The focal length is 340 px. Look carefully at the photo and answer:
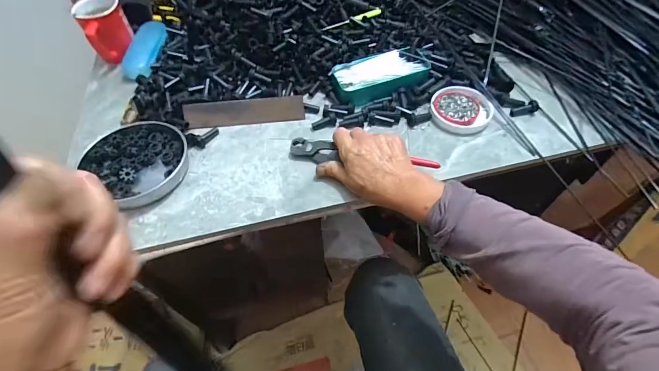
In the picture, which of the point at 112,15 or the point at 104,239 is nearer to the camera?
the point at 104,239

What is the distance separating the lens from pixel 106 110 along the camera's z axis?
0.567m

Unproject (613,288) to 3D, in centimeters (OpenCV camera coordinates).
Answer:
(20.4, 7.4, 24.5)

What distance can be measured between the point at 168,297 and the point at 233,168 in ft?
2.284

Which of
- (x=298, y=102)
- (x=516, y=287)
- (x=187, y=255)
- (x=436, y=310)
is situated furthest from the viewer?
(x=436, y=310)

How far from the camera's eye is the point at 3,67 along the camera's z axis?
587 mm

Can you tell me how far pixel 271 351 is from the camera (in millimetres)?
1057

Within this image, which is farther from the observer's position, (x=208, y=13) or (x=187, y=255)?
(x=187, y=255)

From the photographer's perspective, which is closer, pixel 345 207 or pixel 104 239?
pixel 104 239

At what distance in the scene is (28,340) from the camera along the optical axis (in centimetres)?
16.4

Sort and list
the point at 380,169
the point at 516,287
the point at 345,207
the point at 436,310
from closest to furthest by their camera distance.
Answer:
1. the point at 516,287
2. the point at 380,169
3. the point at 345,207
4. the point at 436,310

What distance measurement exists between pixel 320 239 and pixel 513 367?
27.28 inches

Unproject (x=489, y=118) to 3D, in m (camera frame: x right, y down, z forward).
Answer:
(0.242, -0.101, 0.514)

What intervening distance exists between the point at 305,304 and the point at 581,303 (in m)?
0.996

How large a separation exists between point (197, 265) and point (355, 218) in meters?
0.540

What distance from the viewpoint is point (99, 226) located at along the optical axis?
0.184 meters

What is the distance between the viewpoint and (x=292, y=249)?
1144 millimetres

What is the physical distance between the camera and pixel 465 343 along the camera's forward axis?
1083 mm

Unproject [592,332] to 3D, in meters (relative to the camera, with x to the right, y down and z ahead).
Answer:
(0.187, 0.104, 0.241)

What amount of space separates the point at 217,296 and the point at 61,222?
0.994m

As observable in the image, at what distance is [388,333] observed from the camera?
510 mm

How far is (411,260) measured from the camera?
46.78 inches

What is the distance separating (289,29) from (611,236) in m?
1.147
